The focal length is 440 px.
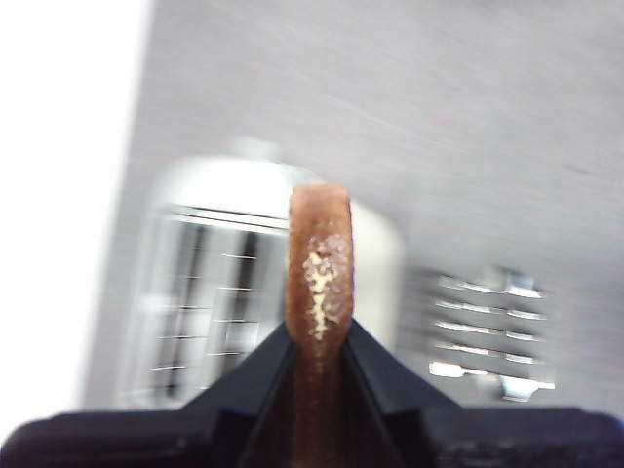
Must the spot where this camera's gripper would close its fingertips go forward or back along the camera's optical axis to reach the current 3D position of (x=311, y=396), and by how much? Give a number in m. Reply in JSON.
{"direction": "back", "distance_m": 0.028}

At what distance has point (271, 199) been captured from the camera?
335 mm

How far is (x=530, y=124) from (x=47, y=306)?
2.162ft

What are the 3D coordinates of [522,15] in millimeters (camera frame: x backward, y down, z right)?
(-441, -218, 201)

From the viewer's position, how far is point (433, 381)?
1.407 feet

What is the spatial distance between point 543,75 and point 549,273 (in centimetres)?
18.8

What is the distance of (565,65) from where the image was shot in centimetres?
41.2

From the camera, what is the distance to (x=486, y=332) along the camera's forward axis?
0.411 m

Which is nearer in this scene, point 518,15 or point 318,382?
point 318,382

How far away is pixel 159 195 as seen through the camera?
675 millimetres

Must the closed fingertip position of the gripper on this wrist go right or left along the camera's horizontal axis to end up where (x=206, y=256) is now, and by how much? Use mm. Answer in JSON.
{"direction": "left", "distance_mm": 95}

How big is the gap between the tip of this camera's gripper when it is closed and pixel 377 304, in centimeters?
26.7

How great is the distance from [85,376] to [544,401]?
63.8cm

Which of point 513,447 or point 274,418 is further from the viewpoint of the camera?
point 274,418

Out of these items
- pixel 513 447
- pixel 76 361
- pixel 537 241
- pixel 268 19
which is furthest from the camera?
pixel 76 361

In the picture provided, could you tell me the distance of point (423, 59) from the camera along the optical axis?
0.489 metres

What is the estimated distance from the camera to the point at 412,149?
0.478m

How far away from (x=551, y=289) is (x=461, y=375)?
4.44 inches

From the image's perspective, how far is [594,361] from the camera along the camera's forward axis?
364 mm

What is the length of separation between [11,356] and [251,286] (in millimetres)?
455

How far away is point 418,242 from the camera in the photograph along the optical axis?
45.7cm

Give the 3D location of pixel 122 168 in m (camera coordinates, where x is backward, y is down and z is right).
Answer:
(-0.729, -0.109, -0.323)

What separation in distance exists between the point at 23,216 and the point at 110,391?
28.1 cm

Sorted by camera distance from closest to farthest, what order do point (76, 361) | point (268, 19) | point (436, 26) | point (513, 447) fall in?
point (513, 447) → point (436, 26) → point (268, 19) → point (76, 361)

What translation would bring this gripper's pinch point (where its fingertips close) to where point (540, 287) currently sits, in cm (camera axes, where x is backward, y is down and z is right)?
(-26.0, 2.0, 19.5)

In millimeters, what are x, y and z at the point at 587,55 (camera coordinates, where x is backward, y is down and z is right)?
(-404, -164, 244)

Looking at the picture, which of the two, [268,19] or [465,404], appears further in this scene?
[268,19]
